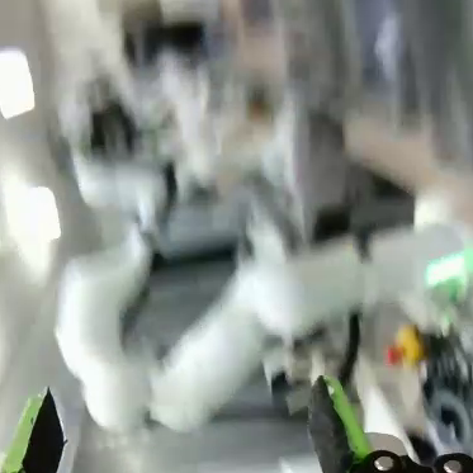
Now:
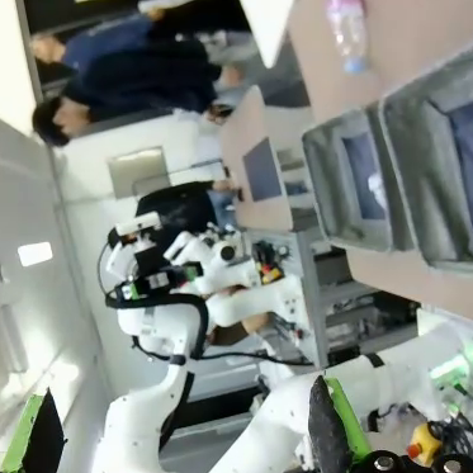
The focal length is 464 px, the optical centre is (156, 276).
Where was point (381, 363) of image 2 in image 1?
[369, 257]
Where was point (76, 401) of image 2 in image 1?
[58, 252]
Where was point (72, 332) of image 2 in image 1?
[56, 181]
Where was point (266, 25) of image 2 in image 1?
out of view
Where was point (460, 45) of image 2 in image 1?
out of view
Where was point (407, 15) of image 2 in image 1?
out of view
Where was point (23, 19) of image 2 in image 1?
out of view
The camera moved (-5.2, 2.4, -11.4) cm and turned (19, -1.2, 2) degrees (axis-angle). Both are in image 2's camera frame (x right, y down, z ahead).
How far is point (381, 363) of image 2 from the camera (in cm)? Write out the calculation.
Match in image 1: (369, 257)
Lens distortion: too large to triangulate
Depth by eye ≈ 80.1 cm
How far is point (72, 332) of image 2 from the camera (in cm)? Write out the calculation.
Match in image 1: (56, 181)
Lens distortion: small
Corrected for the turn = (56, 181) rotated by (-19, 1.2, -2) degrees = (67, 340)
Shift in y = 340 - 332 = 8 px, too small to triangulate
Depth by eye ≈ 480.8 cm
